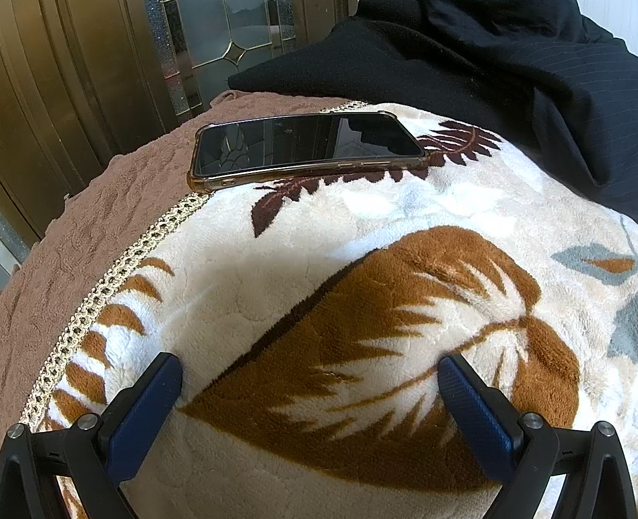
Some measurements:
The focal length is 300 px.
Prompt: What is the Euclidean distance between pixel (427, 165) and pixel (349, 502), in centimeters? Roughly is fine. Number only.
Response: 20

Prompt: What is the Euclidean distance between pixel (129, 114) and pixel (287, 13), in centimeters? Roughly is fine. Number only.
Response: 47

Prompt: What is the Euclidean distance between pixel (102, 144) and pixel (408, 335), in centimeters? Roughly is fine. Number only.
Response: 65

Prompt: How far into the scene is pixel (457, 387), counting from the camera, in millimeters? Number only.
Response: 88

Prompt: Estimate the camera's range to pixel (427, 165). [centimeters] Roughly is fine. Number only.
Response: 19

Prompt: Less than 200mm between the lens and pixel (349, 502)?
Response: Yes

